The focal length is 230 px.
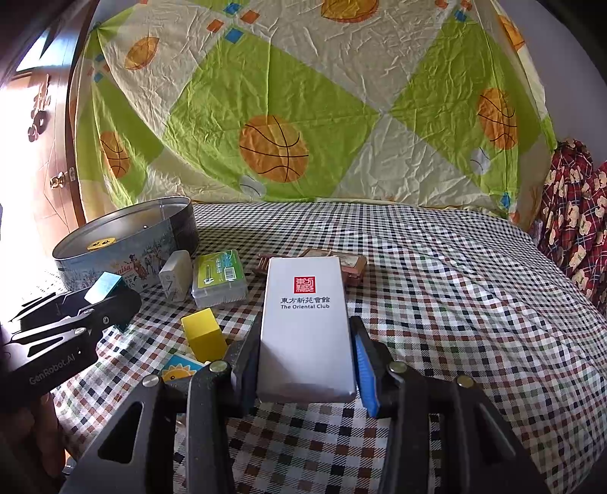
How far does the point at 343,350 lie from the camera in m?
0.09

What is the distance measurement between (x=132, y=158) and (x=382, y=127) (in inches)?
26.18

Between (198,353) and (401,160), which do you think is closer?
(198,353)

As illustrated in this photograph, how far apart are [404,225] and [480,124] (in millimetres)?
340

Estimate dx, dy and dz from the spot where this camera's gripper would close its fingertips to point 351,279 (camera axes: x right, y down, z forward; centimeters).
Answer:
(4.3, -2.0, 9.6)

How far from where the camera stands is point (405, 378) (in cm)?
6.8

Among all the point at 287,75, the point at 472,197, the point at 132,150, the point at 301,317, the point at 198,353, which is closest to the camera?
the point at 301,317

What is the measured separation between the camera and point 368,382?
0.07 metres

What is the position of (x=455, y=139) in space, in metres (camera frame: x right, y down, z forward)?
(0.333, -0.273, 0.389)

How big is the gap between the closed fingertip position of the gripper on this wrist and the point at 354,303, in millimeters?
90

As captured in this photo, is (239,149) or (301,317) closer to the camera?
(301,317)

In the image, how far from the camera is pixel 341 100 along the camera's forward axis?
39.3 cm

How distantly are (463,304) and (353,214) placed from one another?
0.978 feet

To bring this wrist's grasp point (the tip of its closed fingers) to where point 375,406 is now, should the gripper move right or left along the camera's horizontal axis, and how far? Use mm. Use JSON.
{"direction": "right", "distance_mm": 22}

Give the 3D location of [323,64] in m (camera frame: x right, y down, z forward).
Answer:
(0.036, -0.410, 0.354)

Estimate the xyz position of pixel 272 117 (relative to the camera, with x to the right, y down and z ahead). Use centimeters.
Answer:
(-7.2, -30.5, 42.4)

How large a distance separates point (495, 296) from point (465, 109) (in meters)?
0.44

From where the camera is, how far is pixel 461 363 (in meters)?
0.14

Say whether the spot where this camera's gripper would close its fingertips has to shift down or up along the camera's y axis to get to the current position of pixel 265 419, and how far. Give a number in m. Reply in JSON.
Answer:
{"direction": "down", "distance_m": 0.055}

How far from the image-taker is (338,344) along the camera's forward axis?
0.315 feet

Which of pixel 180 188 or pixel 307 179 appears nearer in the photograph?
pixel 307 179

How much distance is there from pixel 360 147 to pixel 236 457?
516 mm

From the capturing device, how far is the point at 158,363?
0.14 metres

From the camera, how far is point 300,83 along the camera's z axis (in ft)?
1.25

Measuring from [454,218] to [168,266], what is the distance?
0.50 m

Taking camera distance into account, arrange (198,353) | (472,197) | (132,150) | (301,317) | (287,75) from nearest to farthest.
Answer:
1. (301,317)
2. (198,353)
3. (287,75)
4. (472,197)
5. (132,150)

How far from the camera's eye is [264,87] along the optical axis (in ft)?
1.27
